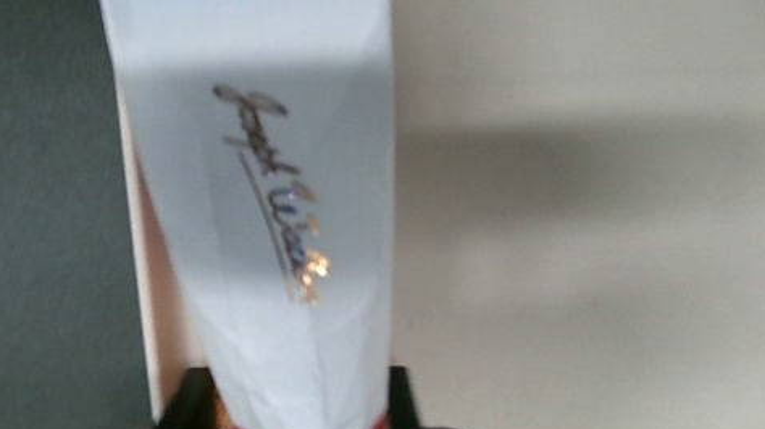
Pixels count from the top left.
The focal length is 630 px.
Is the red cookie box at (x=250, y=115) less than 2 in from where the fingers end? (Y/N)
N
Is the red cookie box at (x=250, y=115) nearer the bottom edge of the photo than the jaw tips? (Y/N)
N
